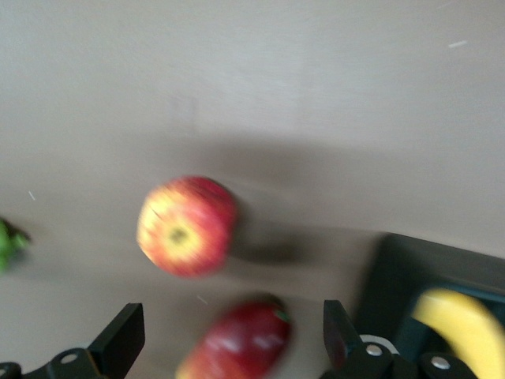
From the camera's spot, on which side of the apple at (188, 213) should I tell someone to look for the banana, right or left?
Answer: Right.
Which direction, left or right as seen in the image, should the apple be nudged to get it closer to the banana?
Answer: Right.
